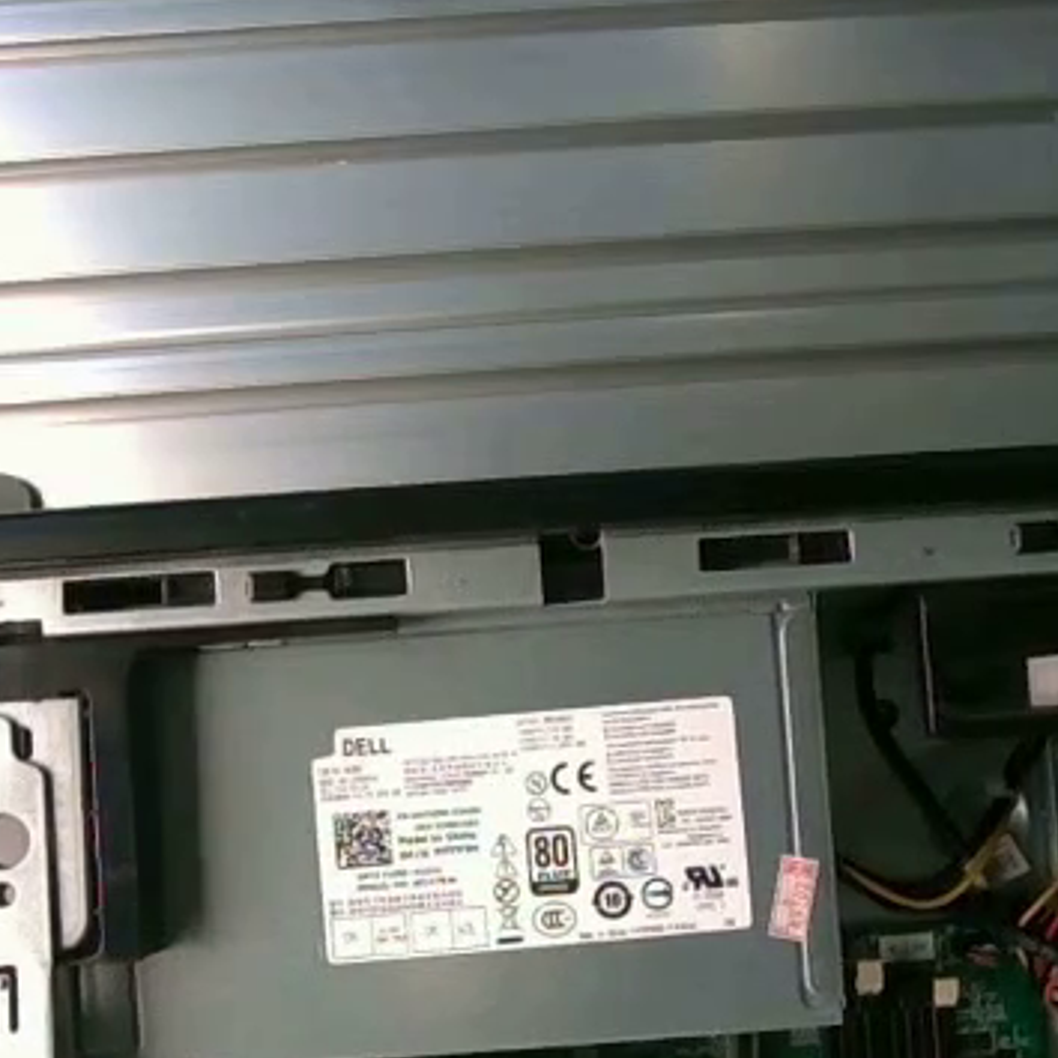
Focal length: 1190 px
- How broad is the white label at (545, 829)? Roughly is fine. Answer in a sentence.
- I'd put it at 4 cm.
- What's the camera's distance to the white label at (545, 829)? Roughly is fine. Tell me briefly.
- Depth: 21 cm.
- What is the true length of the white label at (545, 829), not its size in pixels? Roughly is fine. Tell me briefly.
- About 8 cm, I think.
